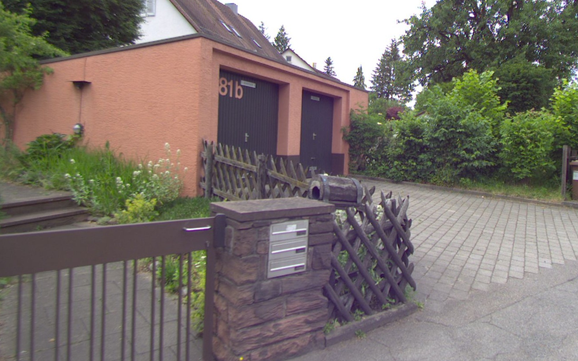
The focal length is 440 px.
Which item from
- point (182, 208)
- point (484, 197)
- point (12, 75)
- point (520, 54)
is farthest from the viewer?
point (520, 54)

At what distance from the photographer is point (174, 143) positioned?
732 centimetres

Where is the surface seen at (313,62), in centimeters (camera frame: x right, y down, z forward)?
(337, -1505, 5727)

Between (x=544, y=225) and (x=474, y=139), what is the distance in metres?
3.63

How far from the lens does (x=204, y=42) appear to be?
6977mm

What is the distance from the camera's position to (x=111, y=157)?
25.2 feet

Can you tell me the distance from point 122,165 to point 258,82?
304cm

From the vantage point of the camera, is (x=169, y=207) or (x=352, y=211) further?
(x=352, y=211)

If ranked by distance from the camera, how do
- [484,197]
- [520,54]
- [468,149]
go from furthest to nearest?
[520,54]
[468,149]
[484,197]

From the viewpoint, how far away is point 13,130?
942 cm

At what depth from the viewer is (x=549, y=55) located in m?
16.0

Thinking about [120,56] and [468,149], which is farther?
[468,149]

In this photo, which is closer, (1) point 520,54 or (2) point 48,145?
(2) point 48,145

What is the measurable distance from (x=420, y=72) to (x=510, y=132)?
394 inches

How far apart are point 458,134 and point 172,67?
7.02 meters

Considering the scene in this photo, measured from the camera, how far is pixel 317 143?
11.5m

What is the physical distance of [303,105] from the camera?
10.6m

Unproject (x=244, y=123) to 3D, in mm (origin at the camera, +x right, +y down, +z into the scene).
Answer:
(-838, -1074, 8577)

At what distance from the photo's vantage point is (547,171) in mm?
11092

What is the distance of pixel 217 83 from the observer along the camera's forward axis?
7446mm

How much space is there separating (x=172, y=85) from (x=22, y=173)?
9.80 ft

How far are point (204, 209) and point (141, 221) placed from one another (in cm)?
89

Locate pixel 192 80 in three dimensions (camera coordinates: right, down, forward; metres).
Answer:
(-1.51, -1.53, 7.04)
